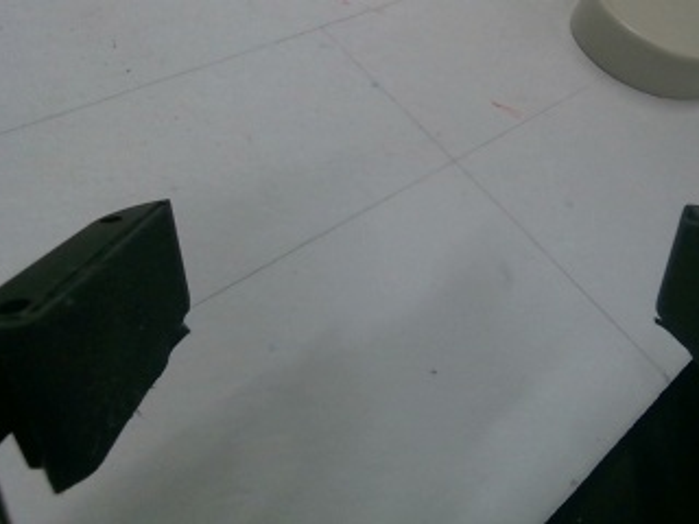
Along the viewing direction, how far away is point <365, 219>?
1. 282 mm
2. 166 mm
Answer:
2
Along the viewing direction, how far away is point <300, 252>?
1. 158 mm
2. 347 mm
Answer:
1
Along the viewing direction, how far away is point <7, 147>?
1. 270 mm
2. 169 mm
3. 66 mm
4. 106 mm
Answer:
2
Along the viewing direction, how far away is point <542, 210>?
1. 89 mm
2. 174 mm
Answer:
2
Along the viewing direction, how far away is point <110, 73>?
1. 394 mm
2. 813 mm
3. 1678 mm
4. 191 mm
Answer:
4
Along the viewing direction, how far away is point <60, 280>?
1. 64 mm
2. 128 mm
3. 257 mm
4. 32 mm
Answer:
1
